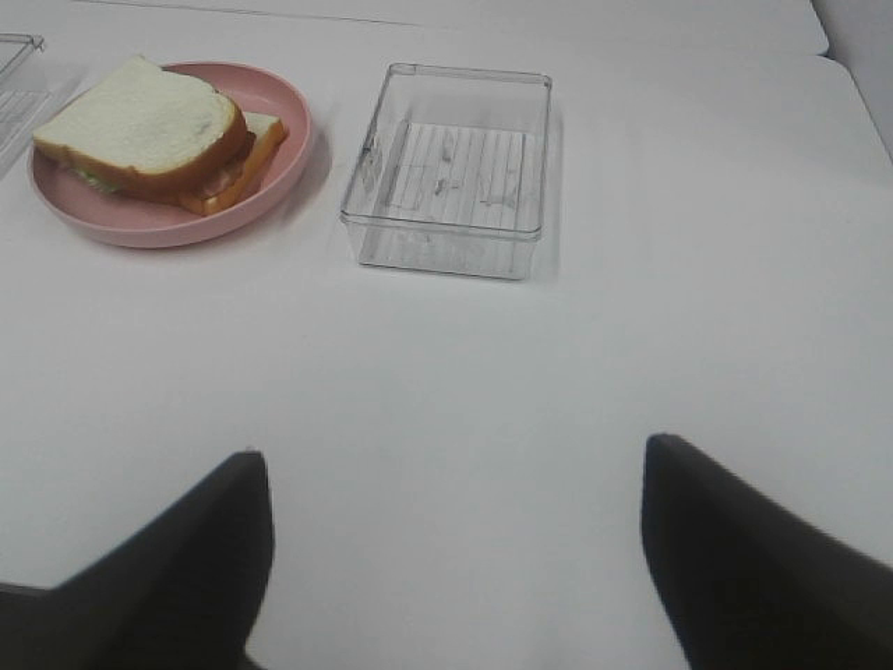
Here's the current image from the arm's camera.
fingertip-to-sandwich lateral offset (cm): left 19.6
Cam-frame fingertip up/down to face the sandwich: up
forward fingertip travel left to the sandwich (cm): 40.4
